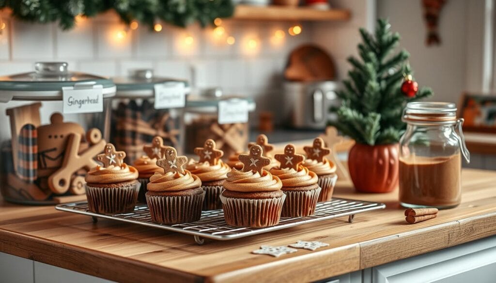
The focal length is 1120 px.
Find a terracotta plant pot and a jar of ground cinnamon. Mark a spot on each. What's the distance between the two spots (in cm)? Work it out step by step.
Terracotta plant pot: pixel (374, 167), depth ≈ 147.2 cm
Jar of ground cinnamon: pixel (431, 156), depth ≈ 135.2 cm
Difference in the image plane ≈ 5.8 cm
Depth difference = 147.2 - 135.2 = 12.0 cm
Distance = √(difference in the image plane² + depth difference²) = √(5.8² + 12.0²) = 13.3 cm
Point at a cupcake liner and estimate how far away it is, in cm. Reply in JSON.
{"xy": [252, 211], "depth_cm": 119.0}
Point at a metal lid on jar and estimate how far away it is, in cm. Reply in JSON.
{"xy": [142, 83], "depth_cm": 155.9}
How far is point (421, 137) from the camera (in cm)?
135.9
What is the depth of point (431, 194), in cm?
135.4
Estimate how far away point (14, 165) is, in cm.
141.6
